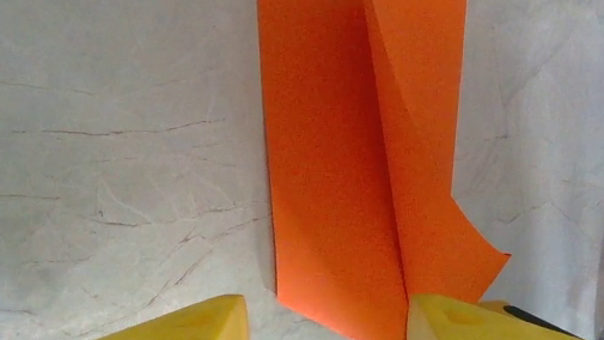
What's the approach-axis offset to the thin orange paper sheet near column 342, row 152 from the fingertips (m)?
0.073 m or so.
